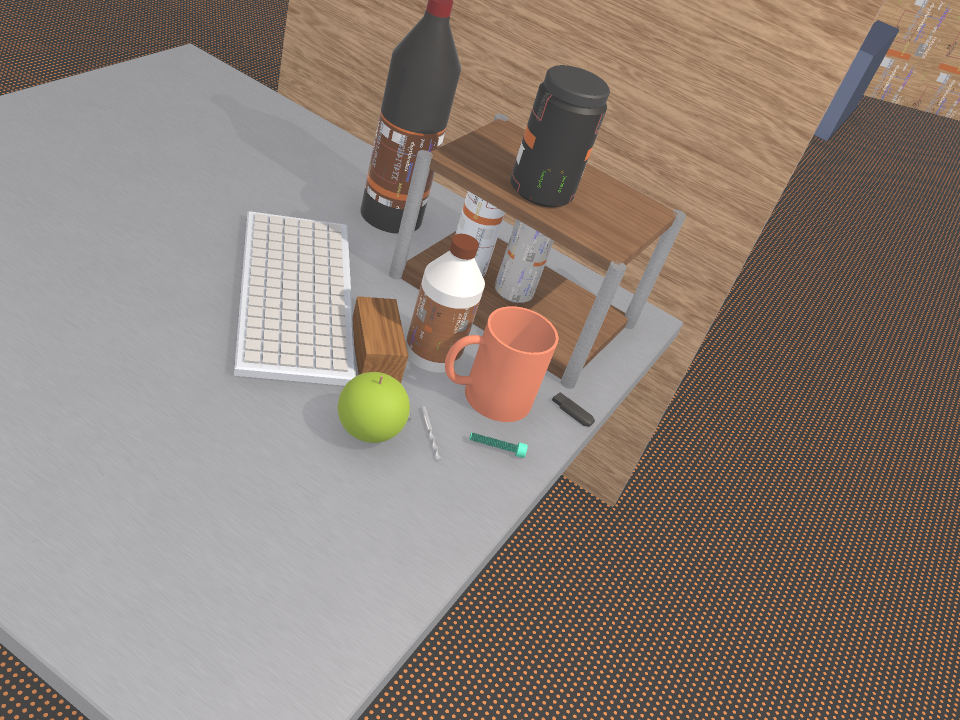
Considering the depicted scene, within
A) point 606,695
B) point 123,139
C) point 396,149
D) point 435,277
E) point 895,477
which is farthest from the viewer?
point 895,477

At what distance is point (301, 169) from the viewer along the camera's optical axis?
1.346 meters

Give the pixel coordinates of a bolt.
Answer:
(501, 444)

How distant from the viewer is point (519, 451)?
101.2 cm

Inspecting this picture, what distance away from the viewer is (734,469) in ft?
6.762

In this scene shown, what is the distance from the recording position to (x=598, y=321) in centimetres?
106.4

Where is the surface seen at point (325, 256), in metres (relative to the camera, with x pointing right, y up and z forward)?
(-0.194, 0.130, 1.179)

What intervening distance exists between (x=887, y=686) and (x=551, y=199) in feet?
3.990

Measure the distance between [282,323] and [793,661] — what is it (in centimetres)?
118.2

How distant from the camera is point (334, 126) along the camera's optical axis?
1464mm

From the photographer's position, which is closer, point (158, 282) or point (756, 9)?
point (158, 282)

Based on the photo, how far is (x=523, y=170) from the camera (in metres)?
1.061

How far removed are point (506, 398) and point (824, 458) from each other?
4.545 feet

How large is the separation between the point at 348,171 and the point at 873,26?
3117 millimetres

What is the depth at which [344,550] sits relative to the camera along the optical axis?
0.872 meters

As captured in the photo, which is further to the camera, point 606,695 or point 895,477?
point 895,477

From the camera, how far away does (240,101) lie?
1.448m

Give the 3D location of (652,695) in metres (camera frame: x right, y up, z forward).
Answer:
(0.290, -0.565, 1.576)
